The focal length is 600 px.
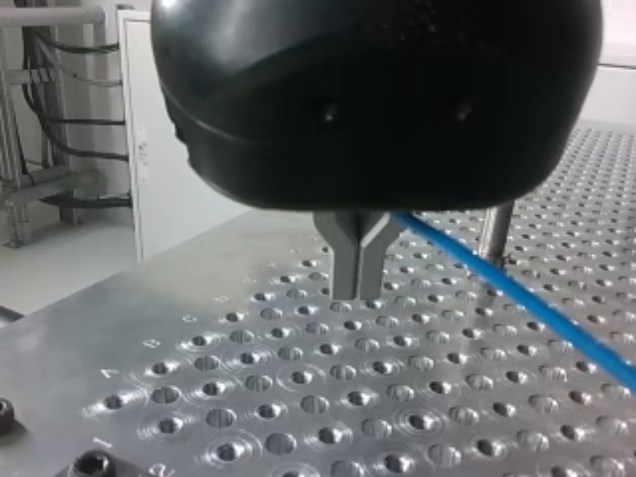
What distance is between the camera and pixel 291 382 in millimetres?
190

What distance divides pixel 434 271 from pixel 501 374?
80 mm

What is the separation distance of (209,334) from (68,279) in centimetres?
162.4

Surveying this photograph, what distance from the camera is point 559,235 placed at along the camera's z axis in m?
0.33

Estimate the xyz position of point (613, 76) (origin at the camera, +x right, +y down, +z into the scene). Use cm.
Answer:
(49.8, -27.3, 103.9)

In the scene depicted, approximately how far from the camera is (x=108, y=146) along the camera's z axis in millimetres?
1937

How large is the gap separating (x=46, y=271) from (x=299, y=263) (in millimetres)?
1647

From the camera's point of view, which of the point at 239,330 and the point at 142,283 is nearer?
the point at 239,330

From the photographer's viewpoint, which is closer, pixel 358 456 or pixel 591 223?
pixel 358 456

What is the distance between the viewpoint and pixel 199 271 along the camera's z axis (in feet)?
0.85

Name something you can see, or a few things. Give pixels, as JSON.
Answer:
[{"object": "thin blue cable", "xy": [581, 344]}]

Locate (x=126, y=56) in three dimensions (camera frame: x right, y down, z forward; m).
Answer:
(-0.491, -0.465, 1.561)

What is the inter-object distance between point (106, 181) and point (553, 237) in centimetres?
187.6

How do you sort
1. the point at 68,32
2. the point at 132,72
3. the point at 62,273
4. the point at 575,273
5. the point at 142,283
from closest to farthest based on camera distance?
the point at 142,283 < the point at 575,273 < the point at 132,72 < the point at 62,273 < the point at 68,32

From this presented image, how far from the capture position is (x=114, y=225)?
204.8cm

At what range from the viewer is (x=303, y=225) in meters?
0.32

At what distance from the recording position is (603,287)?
0.27 meters

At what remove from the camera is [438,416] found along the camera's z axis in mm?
179
